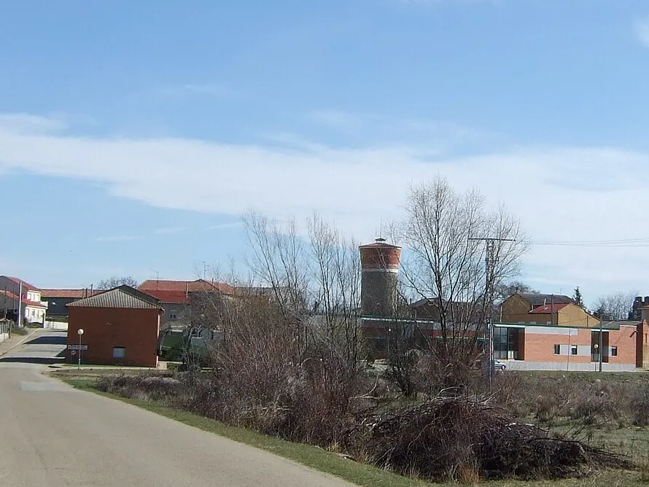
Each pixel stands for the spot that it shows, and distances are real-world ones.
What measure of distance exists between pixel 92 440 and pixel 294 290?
86.8ft

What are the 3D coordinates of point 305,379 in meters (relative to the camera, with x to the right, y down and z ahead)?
(-0.53, 4.00, 33.65)

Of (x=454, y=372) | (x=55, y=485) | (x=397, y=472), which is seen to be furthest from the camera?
(x=454, y=372)

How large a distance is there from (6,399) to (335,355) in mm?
10847

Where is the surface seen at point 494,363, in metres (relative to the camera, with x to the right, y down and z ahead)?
(7.37, 5.19, 48.57)

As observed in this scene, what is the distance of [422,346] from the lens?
51117 mm

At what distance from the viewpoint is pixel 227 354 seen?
3851 centimetres

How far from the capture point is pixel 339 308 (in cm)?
5083

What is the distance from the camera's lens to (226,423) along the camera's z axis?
3235cm

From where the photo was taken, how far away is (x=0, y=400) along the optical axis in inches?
1465

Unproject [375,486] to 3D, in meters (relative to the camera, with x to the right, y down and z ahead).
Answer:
(0.82, 3.85, 18.06)

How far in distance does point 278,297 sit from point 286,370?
13.7 metres

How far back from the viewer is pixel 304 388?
31.8 m

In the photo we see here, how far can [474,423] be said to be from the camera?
2616 centimetres

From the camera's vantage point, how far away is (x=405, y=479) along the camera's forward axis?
69.9 ft

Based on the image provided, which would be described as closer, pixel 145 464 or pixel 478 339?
pixel 145 464

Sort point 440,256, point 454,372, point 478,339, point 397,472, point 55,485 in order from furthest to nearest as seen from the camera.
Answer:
point 440,256, point 478,339, point 454,372, point 397,472, point 55,485

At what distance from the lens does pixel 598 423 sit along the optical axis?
43405 millimetres

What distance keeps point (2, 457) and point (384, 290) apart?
45866 mm

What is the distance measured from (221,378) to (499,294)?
66.3 ft

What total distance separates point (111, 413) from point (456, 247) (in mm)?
27035

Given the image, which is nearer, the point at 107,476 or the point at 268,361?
the point at 107,476

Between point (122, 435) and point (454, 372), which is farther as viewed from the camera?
point (454, 372)
